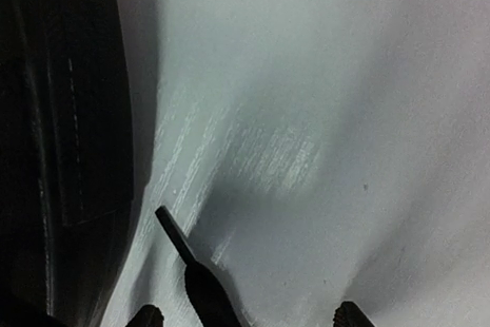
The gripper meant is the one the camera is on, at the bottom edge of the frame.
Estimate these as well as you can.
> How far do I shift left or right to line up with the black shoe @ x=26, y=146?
5.0 cm left
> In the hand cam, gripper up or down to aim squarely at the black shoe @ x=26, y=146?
up
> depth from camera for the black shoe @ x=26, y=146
6.8 cm
